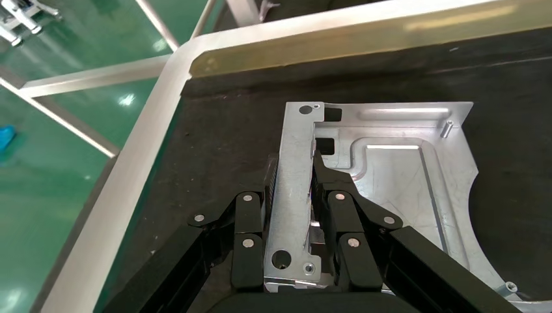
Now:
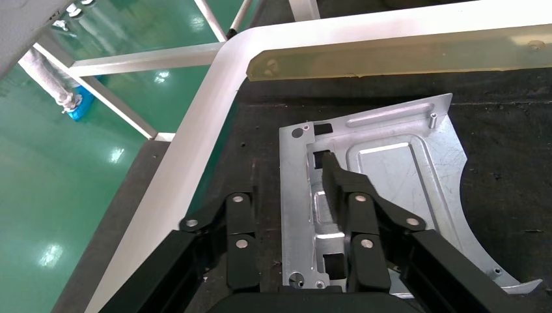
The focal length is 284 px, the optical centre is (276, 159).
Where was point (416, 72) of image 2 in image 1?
[331, 57]
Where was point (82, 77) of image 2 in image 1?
[34, 98]
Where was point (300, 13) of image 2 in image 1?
[243, 21]
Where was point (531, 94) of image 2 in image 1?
[419, 67]
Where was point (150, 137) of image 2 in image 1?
[113, 155]
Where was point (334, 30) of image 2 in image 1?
[270, 32]
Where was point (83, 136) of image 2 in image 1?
[41, 163]
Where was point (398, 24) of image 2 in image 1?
[324, 23]
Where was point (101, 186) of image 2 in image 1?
[64, 213]
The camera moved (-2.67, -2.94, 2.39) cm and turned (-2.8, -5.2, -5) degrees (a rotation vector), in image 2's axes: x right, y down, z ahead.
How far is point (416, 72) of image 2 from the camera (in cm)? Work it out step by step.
Match in image 1: (331, 57)
Lens distortion: small
Without the rotation = (331, 57) rotated by (2.8, 5.2, 5) degrees = (369, 45)
Shift in x = 369 - 416 = -47 px
Pixels from centre = 369 - 276 = 93 px
Depth = (focal length · move right - pixels from centre · move ahead) / shift = (284 · (-2.67) - 93 · 2.39) / (-47) = (-758.28 - 222.27) / (-47) = -980.55 / (-47) = 20.9 cm
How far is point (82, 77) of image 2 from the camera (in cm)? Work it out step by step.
Match in image 1: (34, 98)
Lens distortion: small
Without the rotation = (34, 98) rotated by (2.8, 5.2, 5) degrees = (79, 69)
Shift in y = 69 - 77 = -8 px, too small to triangulate
Depth by eye ≈ 77.2 cm
